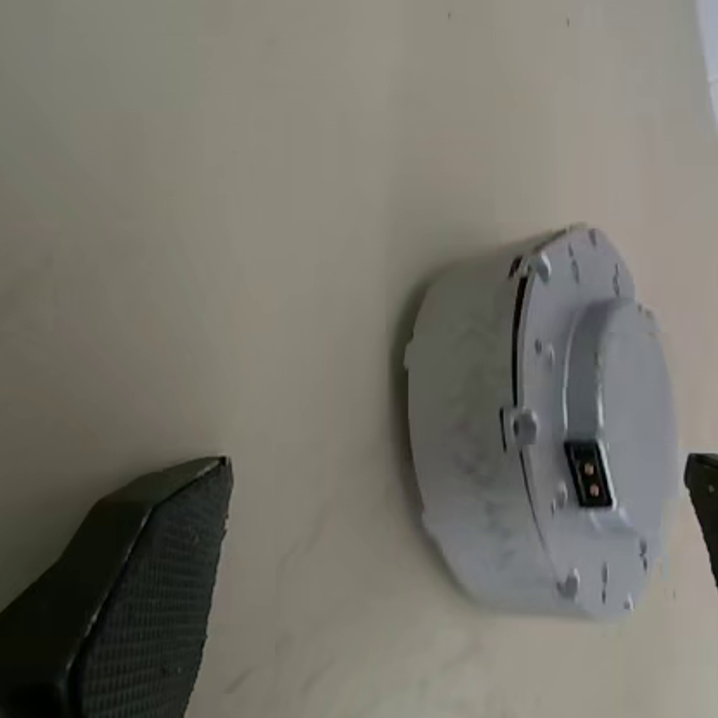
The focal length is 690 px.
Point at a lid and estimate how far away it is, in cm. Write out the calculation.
Pixel: (601, 440)
Edge pixels: (519, 242), (563, 615)
Apparent span = √((563 − 519)² + (615 − 242)²) = 376 px
Real span ≈ 7.8 cm
Depth = focal length × real span ÷ apparent span = 690 × 7.8 ÷ 376 = 14.3 cm
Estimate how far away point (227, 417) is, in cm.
10.8
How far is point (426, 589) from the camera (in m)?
0.149
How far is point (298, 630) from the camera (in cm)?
11.6
